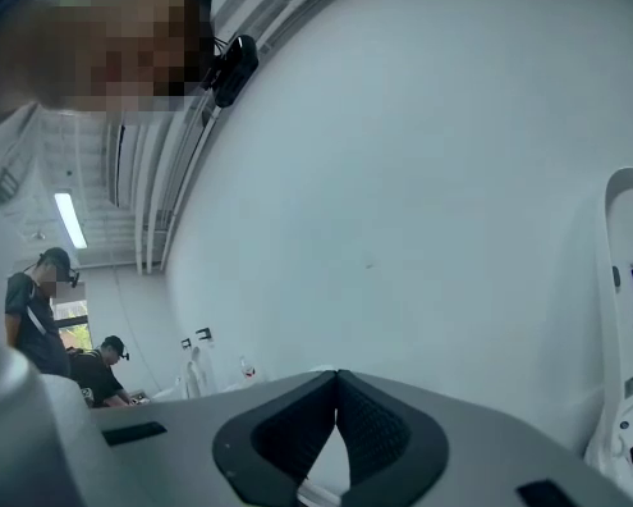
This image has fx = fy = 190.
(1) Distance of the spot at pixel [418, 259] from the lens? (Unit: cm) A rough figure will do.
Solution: 47 centimetres.
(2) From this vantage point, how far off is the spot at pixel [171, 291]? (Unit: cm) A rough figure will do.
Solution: 282 centimetres.
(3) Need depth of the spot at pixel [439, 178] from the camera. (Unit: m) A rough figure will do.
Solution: 0.43 metres.
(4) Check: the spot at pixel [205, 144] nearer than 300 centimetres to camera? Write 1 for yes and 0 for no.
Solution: 1
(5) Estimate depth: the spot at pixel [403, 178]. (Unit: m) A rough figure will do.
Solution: 0.50 metres.
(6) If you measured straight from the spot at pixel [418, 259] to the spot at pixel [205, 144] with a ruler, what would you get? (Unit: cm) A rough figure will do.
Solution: 207 centimetres.
